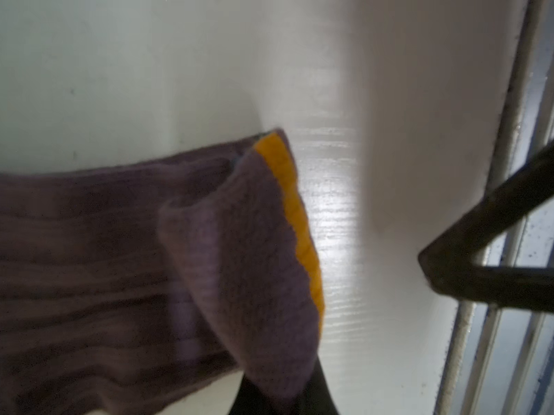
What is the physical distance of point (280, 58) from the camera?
7.9 cm

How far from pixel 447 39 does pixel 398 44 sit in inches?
0.79

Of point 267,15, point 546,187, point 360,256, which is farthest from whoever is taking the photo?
point 360,256

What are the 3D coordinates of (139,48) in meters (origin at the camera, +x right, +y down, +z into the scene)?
(-0.043, -0.046, 0.074)

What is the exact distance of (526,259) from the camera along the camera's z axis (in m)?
0.111

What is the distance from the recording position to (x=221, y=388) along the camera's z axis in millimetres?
104

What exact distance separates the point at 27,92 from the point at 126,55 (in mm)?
31

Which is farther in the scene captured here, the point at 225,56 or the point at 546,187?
the point at 225,56

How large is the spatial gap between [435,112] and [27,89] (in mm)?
140

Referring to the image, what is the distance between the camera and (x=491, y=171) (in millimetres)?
100

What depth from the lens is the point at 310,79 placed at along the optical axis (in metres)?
0.082

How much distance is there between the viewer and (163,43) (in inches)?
2.93

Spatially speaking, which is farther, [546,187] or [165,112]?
[165,112]

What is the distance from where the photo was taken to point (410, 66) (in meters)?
0.085

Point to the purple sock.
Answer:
(78,251)

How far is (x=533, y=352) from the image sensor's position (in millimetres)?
126

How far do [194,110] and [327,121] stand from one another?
47 millimetres

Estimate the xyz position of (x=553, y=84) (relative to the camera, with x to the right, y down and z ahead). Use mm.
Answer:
(116, -48, 93)
